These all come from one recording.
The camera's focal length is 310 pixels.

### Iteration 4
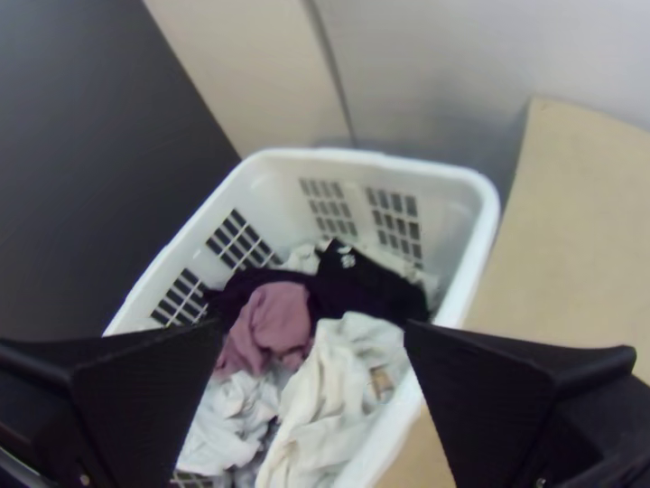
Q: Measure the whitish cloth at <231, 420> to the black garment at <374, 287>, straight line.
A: Close to 28cm.
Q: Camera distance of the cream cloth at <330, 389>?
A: The camera is 31cm from the cream cloth at <330, 389>.
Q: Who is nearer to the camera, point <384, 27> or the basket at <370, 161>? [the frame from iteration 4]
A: It looks like the basket at <370, 161> is nearer.

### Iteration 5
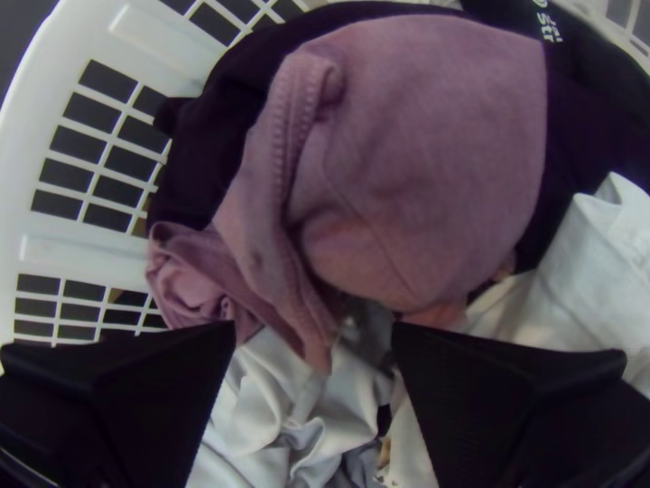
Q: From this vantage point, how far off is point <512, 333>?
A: The depth is 10cm.
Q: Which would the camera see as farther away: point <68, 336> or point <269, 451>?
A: Point <68, 336>.
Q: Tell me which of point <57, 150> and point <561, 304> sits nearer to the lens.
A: That would be point <561, 304>.
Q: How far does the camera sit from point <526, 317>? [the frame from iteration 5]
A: Maybe 9cm.
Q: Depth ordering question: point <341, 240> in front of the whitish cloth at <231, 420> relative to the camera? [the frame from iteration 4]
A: no
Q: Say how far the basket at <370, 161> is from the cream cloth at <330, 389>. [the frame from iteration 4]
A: Looks like 27cm.
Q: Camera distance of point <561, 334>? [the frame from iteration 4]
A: Approximately 19cm.
